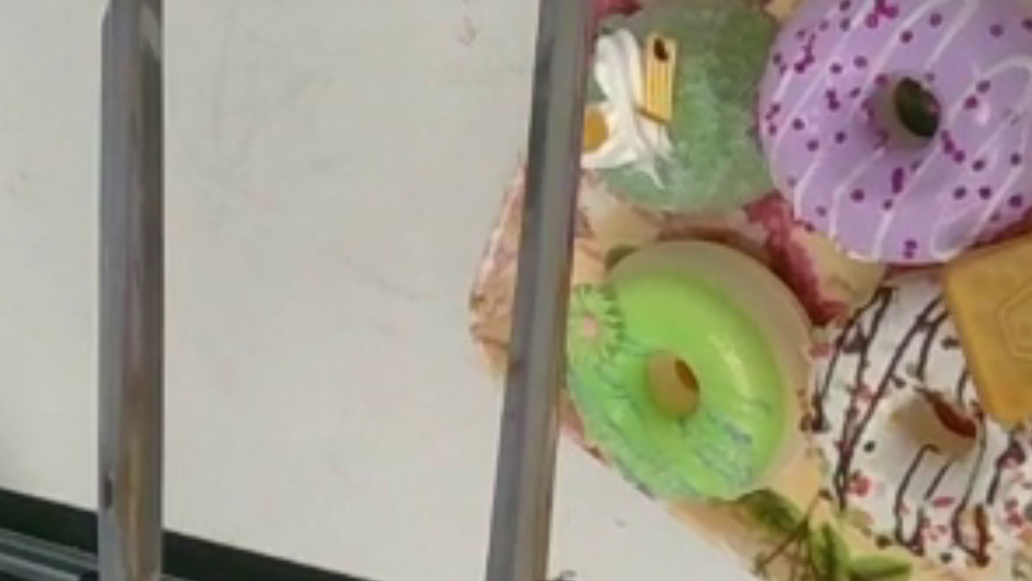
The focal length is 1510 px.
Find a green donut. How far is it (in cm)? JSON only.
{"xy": [687, 327], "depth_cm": 37.8}
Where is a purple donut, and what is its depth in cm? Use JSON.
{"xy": [925, 19], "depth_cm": 31.0}
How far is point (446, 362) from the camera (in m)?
0.483
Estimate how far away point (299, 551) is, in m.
0.565
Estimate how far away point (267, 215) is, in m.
0.515
